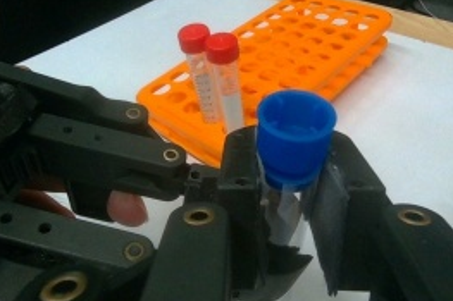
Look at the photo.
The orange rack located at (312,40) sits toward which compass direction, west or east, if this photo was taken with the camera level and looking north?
East.
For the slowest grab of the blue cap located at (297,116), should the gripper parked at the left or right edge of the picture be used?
Left.
